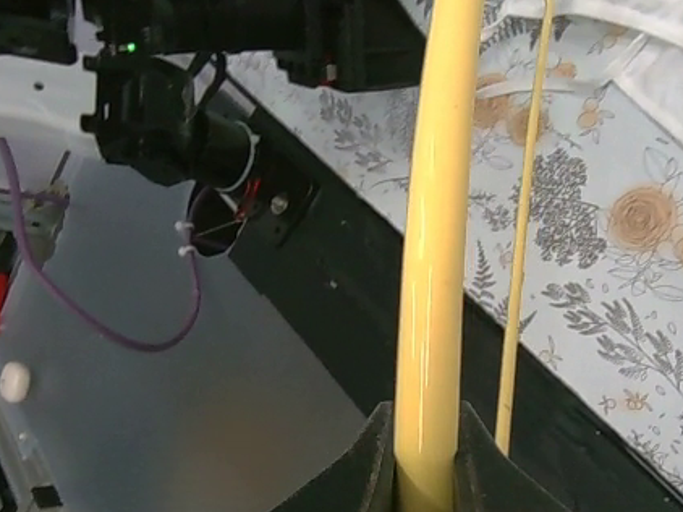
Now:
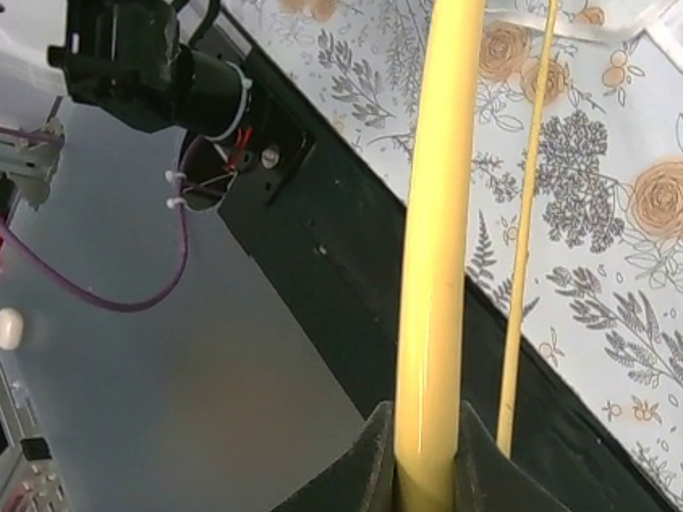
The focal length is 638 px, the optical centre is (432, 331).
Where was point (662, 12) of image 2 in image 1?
[625, 65]
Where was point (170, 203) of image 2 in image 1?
[182, 251]
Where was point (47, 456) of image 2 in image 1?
[58, 503]
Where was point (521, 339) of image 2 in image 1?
[520, 347]
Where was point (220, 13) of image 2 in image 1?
[226, 80]
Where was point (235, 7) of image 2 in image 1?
[239, 73]
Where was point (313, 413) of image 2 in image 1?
[330, 434]
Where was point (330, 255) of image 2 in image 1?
[341, 288]
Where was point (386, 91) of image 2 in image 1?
[385, 140]
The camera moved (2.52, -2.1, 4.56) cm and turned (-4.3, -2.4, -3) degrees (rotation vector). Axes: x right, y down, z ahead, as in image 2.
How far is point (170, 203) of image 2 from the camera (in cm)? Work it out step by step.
In image 1: (182, 251)
Lens distortion: small
With the camera's turn undone = (182, 251) rotated by (4.3, 2.4, 3) degrees = (215, 191)
Disparity in x = 215 - 170 = 45 px
Pixels from centre = 215 - 432 = -217 px
Depth = (focal length * move right - pixels from centre * move ahead) / disparity = (638 * 2.52 - (-217) * 4.56) / 45 = (1607.76 - (-989.52)) / 45 = 2597.28 / 45 = 57.7 cm
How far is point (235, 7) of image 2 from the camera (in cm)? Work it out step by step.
In image 1: (239, 73)
Lens distortion: small
With the camera's turn undone = (239, 73) rotated by (4.3, 2.4, 3) degrees = (277, 9)
Disparity in x = 277 - 235 = 42 px
Pixels from centre = 277 - 432 = -155 px
Depth = (focal length * move right - pixels from centre * move ahead) / disparity = (638 * 2.52 - (-155) * 4.56) / 42 = (1607.76 - (-706.8)) / 42 = 2314.56 / 42 = 55.1 cm
